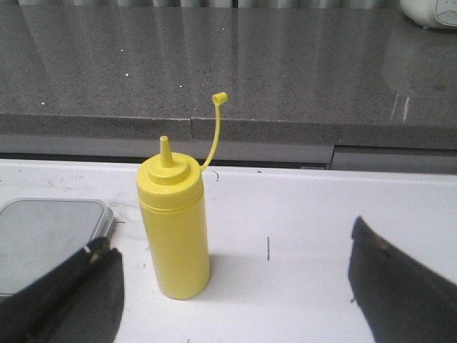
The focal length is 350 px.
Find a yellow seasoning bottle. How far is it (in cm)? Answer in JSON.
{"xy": [168, 178], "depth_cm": 30.3}
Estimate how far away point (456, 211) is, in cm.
49.6
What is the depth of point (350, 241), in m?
0.459
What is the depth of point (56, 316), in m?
0.077
